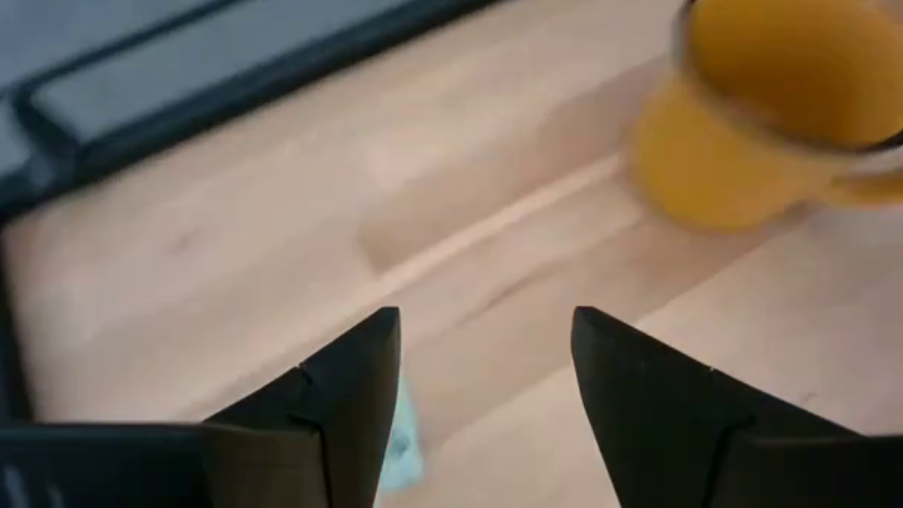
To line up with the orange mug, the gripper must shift right.
